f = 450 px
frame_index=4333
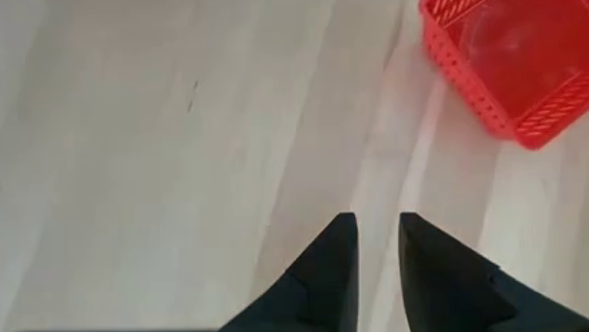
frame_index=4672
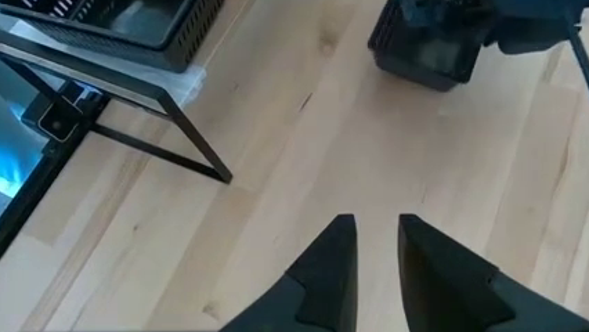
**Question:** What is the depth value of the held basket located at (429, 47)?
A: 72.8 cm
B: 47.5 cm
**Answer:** B

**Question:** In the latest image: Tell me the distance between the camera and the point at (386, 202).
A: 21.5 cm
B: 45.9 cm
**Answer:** B

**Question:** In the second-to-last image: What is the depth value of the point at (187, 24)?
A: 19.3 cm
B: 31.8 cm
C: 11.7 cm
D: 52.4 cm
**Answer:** B

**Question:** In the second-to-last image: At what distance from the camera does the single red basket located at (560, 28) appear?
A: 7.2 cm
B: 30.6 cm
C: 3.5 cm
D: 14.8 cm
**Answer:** B

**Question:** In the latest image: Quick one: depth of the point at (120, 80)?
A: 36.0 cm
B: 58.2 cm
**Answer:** A

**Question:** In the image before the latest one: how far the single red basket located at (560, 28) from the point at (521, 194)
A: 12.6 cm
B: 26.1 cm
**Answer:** A

